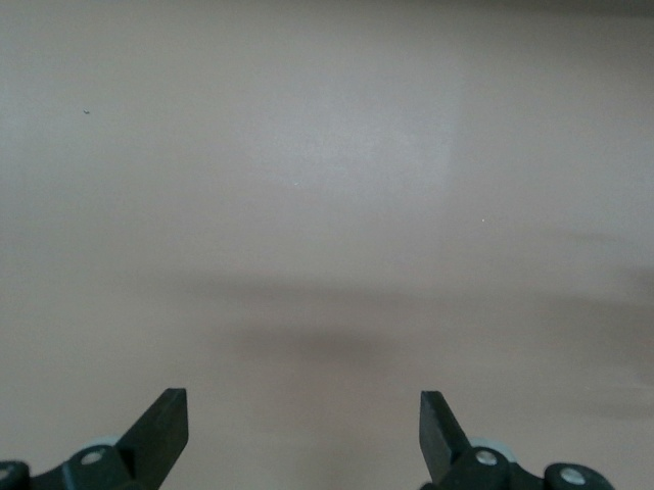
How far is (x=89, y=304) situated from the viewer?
578 millimetres

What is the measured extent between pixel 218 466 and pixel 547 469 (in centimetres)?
63.0

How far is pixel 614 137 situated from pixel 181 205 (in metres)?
0.62

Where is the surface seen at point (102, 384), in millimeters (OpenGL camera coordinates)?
(-345, -205, -595)

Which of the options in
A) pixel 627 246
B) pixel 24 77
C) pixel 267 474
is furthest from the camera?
pixel 267 474

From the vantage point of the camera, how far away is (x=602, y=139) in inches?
21.63

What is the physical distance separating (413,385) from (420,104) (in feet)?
1.34

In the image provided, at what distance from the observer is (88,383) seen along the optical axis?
23.39 inches

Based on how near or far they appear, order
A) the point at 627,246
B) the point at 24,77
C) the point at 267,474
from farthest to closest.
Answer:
the point at 267,474
the point at 627,246
the point at 24,77

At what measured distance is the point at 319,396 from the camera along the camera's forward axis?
1.970 feet

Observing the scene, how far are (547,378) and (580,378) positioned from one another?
2.05 inches

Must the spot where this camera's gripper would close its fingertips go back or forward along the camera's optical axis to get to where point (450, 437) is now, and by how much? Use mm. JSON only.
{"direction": "back", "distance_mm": 49}

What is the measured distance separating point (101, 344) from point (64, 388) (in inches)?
3.65

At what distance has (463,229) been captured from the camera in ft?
1.86

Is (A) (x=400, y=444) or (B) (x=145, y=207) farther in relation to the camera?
(A) (x=400, y=444)

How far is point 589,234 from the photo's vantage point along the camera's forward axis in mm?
568

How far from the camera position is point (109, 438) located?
0.61 meters

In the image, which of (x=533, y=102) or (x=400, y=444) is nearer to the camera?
(x=533, y=102)

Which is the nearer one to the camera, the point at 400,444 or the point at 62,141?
the point at 62,141

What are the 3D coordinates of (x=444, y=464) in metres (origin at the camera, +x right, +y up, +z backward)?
(0.034, -0.065, -0.118)

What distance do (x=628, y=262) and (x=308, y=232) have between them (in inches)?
18.54

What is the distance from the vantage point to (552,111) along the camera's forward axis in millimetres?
544

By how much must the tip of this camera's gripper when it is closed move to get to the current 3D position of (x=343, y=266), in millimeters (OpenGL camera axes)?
(30, 37, -409)

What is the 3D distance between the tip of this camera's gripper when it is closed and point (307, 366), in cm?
44.5

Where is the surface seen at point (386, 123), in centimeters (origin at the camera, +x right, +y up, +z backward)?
(7.8, 17.4, -54.5)

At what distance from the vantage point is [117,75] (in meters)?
0.53

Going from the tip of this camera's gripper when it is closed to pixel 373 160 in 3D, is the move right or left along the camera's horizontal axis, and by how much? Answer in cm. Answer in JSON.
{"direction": "right", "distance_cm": 7.1}
